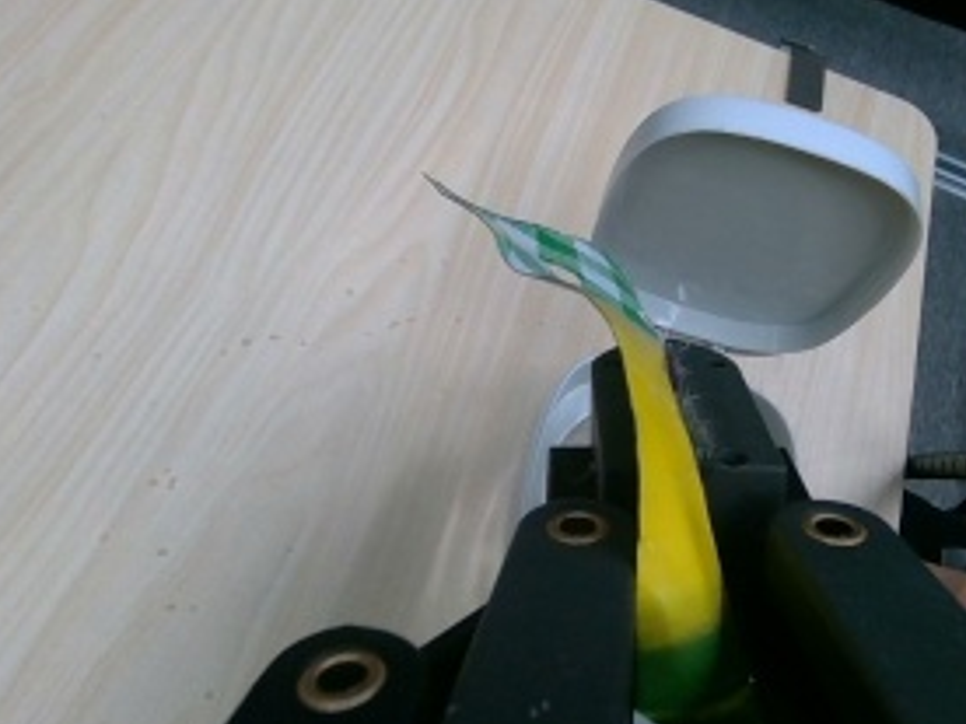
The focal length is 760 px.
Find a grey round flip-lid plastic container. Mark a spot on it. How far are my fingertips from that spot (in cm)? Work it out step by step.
Where the fingertips would meet: at (656, 407), depth ≈ 11.4 cm
Grey round flip-lid plastic container: at (757, 222), depth ≈ 19.0 cm
Forward = object depth - fingertip depth = 19.0 - 11.4 = 7.6 cm
Right of the fingertips ≈ 3.2 cm
Down from the fingertips ≈ -4.1 cm
Distance = √(forward² + right² + down²) = √(7.6² + 3.2² + (-4.1)²) = 9.2 cm
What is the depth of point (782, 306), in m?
0.22
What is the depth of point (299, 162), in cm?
34.5
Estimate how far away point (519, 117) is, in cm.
38.3
